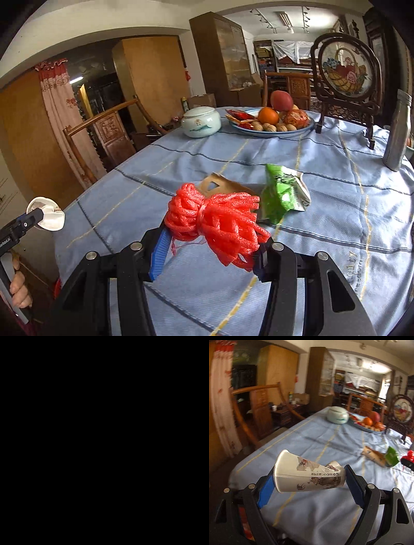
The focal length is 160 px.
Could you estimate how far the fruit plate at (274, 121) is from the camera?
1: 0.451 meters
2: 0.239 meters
1
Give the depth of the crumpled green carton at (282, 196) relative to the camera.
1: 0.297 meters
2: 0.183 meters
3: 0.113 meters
2
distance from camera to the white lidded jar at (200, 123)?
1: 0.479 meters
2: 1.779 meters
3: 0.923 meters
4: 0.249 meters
1
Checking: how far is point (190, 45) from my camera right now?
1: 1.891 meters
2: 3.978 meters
1
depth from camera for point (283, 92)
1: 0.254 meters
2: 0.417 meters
2
